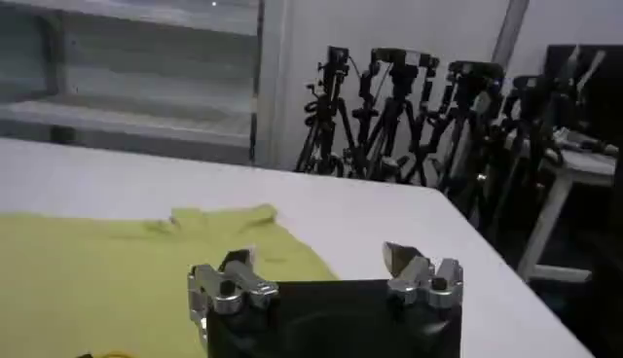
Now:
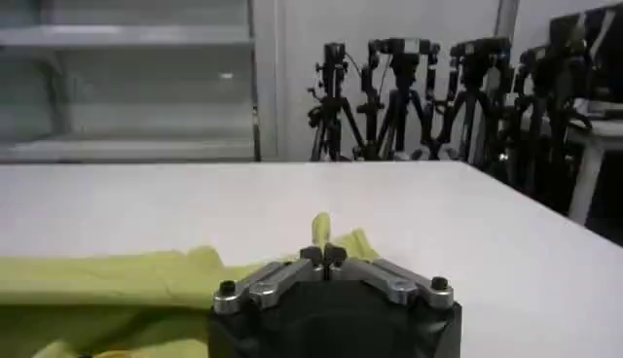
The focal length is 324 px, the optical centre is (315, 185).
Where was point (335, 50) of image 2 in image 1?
[338, 55]
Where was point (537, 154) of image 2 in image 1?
[513, 177]
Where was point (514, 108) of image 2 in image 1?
[499, 129]
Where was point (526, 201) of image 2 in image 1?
[482, 242]
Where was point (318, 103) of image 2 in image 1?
[316, 100]
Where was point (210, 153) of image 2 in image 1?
[206, 138]
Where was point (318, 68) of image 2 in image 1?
[320, 67]
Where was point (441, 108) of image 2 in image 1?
[432, 120]
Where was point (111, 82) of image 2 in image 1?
[111, 49]
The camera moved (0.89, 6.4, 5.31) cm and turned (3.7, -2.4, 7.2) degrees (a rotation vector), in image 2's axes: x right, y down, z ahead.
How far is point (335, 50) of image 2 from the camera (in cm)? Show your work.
In image 1: (338, 55)
Lens distortion: small
Corrected for the turn = (338, 55) rotated by (-3.7, 2.4, -7.2) degrees = (336, 76)
Shift in y = 76 - 50 = 26 px
Pixels from centre = 76 - 185 = -109 px
Depth = (focal length × move down - pixels from centre × move ahead) / shift = (324 × 6.4 - (-109) × 5.31) / 26 = (2073.6 - (-578.79)) / 26 = 2652.39 / 26 = 102.0 cm
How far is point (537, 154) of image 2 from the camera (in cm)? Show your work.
In image 1: (513, 177)
Lens distortion: small
Corrected for the turn = (513, 177) rotated by (-3.7, 2.4, -7.2) degrees = (530, 172)
Shift in y = 172 - 154 = 18 px
Pixels from centre = 172 - 185 = -13 px
Depth = (focal length × move down - pixels from centre × move ahead) / shift = (324 × 6.4 - (-13) × 5.31) / 18 = (2073.6 - (-69.03)) / 18 = 2142.63 / 18 = 119.0 cm
